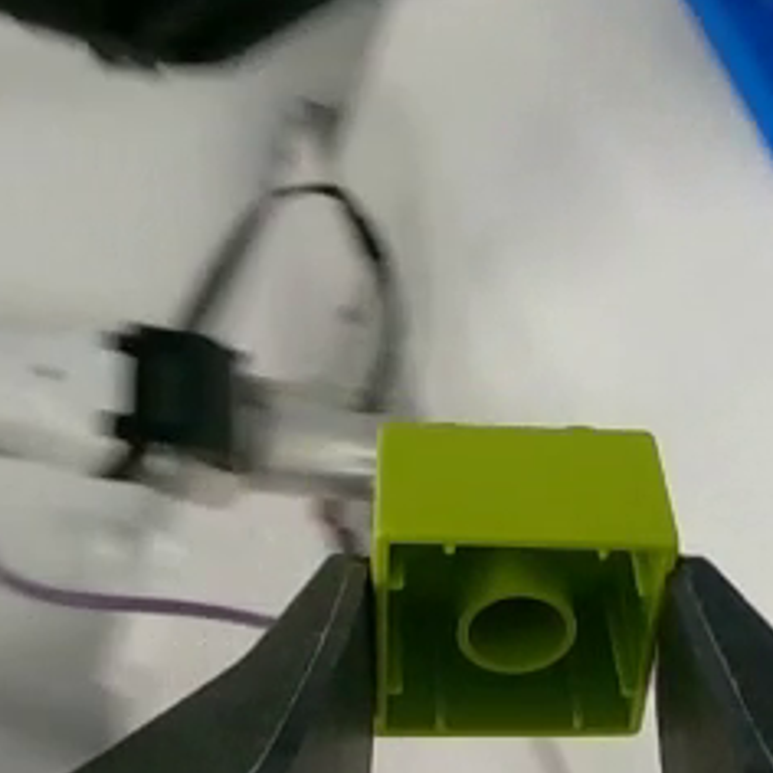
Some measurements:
Is the yellow-green lego at (525, 538) broader than 70mm? Return a boolean. False
If we moved the yellow-green lego at (525, 538) instead of the camera, which way sideways would it need to go to be horizontally centred in the photo? Left.
